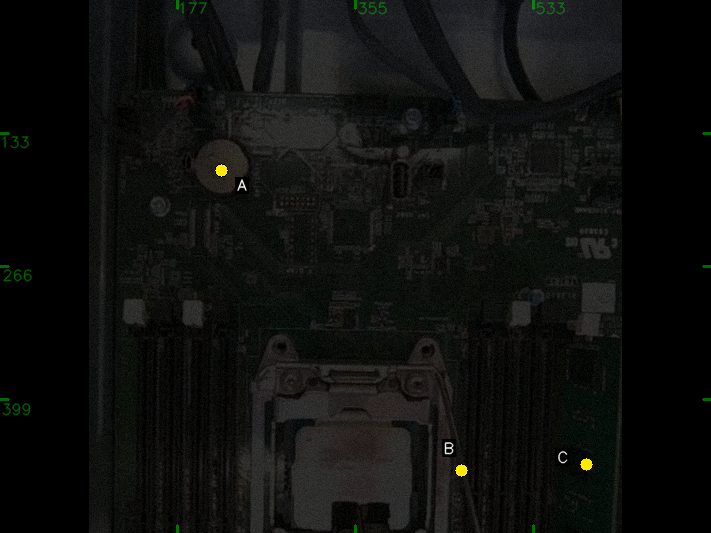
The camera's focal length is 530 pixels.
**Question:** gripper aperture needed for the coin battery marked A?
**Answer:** about 2.1 centimeters

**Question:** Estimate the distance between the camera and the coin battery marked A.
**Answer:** about 19.1 centimeters

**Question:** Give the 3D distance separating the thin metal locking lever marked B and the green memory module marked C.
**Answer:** about 4.4 centimeters

